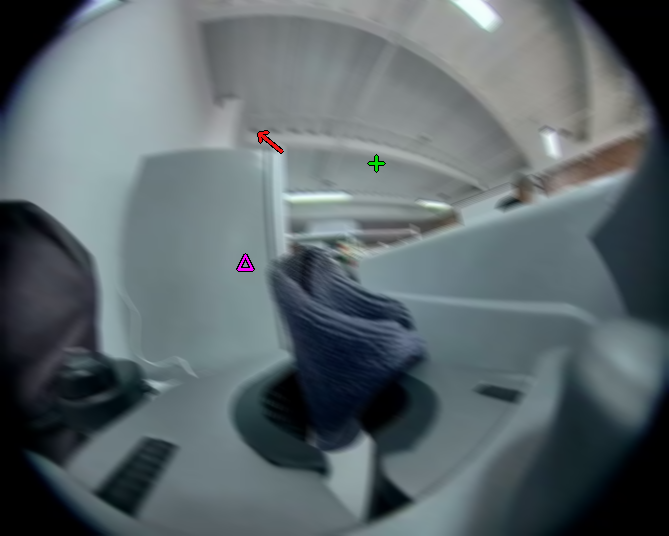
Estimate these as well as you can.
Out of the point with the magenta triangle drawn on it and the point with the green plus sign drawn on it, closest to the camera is the point with the magenta triangle drawn on it.
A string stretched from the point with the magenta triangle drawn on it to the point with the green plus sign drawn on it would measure 308.2 centimeters.
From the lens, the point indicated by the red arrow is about 158.7 centimeters away.
